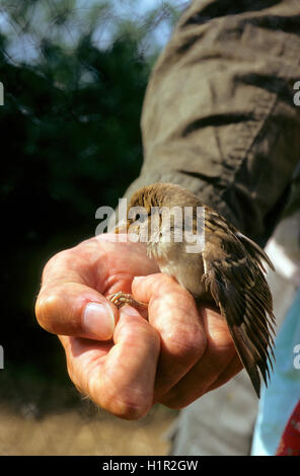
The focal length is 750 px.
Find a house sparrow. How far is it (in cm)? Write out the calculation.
Location: (208, 268)
Edge pixels: (143, 187), (273, 358)
Size in the image = √((273 − 143)² + (358 − 187)²) = 215 px
Real size ≈ 10.5 cm
Distance from the camera = focal length × real size / size in the image = 750 × 10.5 / 215 = 36.6 cm
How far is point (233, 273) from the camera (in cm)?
36.2
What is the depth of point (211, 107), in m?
0.43
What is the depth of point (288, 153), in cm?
44.6
